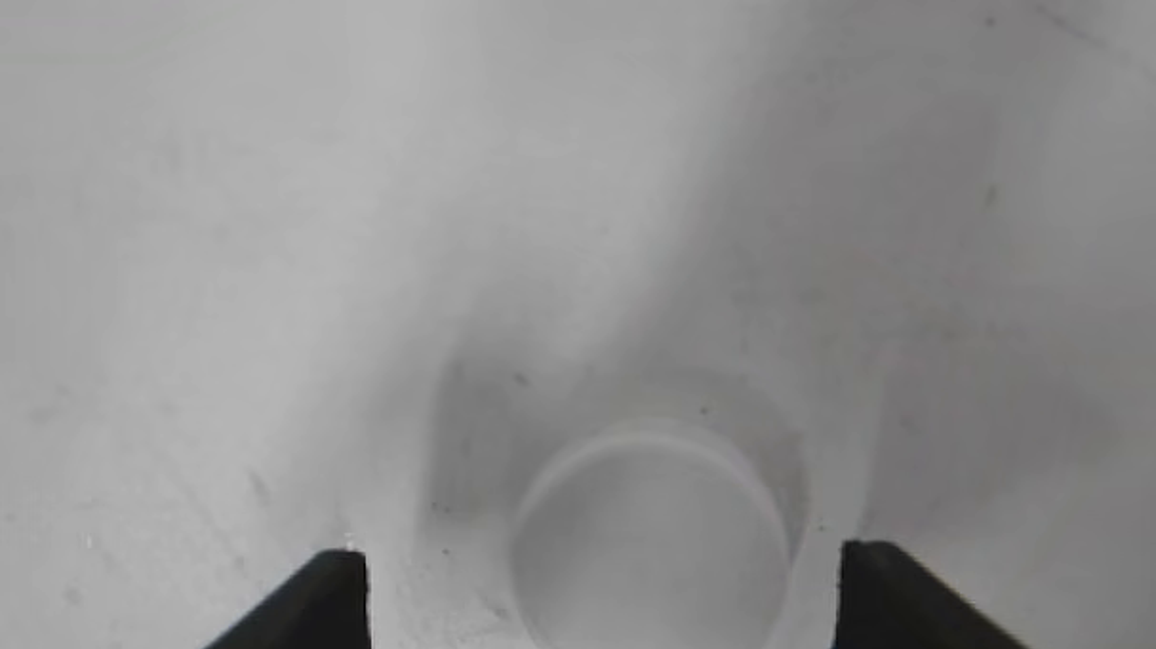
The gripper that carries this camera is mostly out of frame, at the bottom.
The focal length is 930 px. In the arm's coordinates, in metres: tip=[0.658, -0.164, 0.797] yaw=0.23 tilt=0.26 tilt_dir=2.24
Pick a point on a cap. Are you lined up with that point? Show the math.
Cap: pixel (654, 560)
Where the gripper would land: (615, 574)
Gap right in the image: about 0.006 m
Gap up in the image: about 0.002 m
Image right, in the arm's axes = (cos(yaw), sin(yaw)) = (cos(0.23), sin(0.23)) = (0.974, 0.228)
Image up, in the arm's axes = (-sin(yaw), cos(yaw)) = (-0.228, 0.974)
Move = gap right * image right + gap up * image up = 0.006 * (0.974, 0.228) + 0.002 * (-0.228, 0.974) = (0.005, 0.003) m
New position = tip + move = (0.658, -0.164) + (0.005, 0.003) = (0.663, -0.161) m
Length of the move = sqrt(0.005^2 + 0.003^2) = 0.006 m
Lined up (within 0.02 m)? 0.006 < 0.02, so yes
